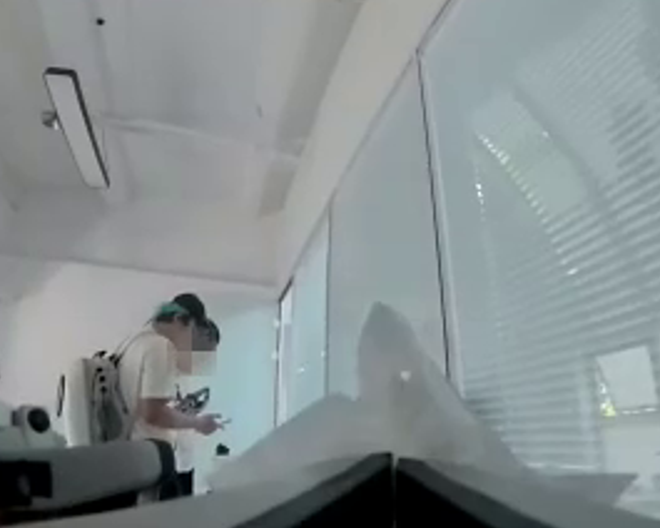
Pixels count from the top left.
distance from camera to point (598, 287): 49.3 centimeters
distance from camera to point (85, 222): 388.3 centimeters
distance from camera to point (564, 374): 53.6 centimeters
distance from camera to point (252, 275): 413.9 centimeters
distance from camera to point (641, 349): 40.6 centimeters
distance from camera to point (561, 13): 60.4 centimeters
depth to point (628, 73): 45.3 centimeters
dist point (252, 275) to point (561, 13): 382.2 centimeters
